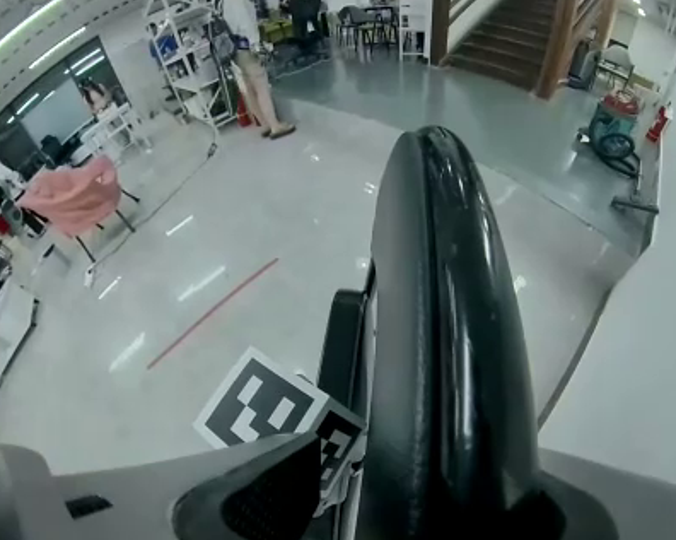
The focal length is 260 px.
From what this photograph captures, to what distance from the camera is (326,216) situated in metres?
1.56

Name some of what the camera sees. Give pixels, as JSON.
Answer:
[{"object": "backrest", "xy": [439, 322]}, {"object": "pink chair", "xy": [70, 200]}]

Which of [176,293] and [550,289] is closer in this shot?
[550,289]

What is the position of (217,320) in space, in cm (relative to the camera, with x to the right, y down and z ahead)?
(-61.2, 23.8, 126.8)

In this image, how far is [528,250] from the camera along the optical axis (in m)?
1.14

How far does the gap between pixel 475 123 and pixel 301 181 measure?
1267mm

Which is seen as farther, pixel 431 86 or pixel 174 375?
pixel 431 86

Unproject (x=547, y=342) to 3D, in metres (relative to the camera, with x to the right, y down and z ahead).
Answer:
(0.882, 0.290, 0.840)

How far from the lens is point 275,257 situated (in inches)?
56.79

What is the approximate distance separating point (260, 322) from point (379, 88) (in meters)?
2.26

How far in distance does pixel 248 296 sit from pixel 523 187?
1483 mm

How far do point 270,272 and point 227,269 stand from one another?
0.939ft

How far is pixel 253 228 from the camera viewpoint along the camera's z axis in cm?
164.3

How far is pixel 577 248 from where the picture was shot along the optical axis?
94.1 centimetres

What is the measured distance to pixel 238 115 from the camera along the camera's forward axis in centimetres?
279.1

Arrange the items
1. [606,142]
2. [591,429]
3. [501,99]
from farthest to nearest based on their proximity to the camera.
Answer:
[501,99] → [606,142] → [591,429]

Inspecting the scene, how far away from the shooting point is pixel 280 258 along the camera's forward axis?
4.677 feet

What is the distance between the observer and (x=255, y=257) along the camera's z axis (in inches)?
58.19
